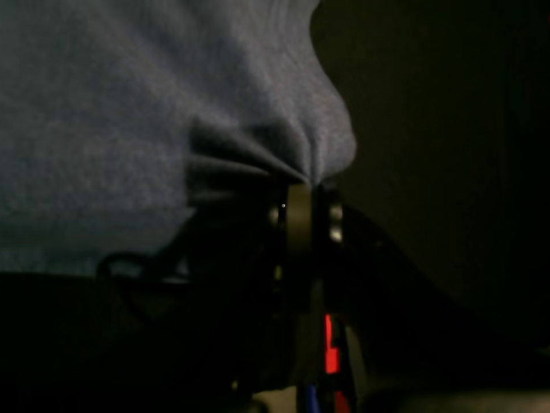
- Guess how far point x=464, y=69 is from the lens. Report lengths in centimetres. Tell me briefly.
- The depth of point x=464, y=69 is 30.8 centimetres.
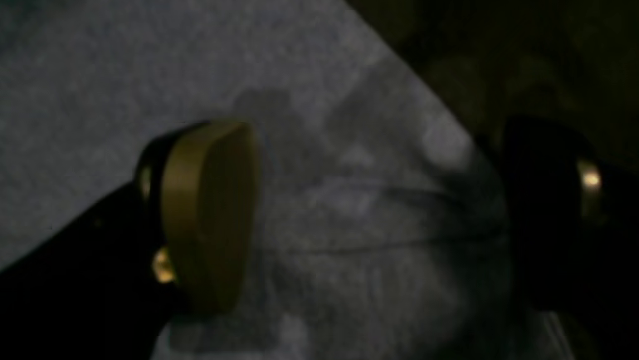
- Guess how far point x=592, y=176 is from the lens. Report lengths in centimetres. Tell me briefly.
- The depth of point x=592, y=176 is 6.6 centimetres.
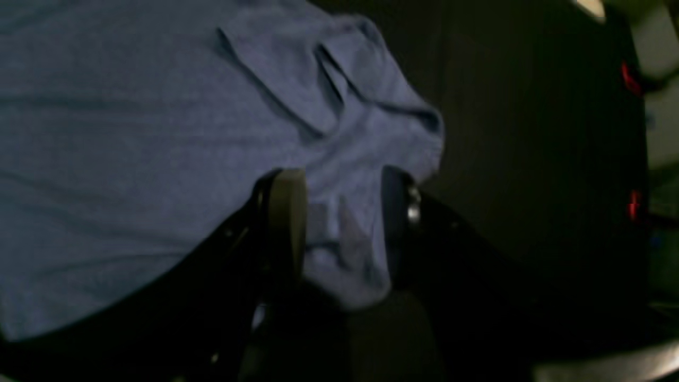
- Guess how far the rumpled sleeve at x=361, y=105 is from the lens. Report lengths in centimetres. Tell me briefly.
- The depth of the rumpled sleeve at x=361, y=105 is 31.8 centimetres.
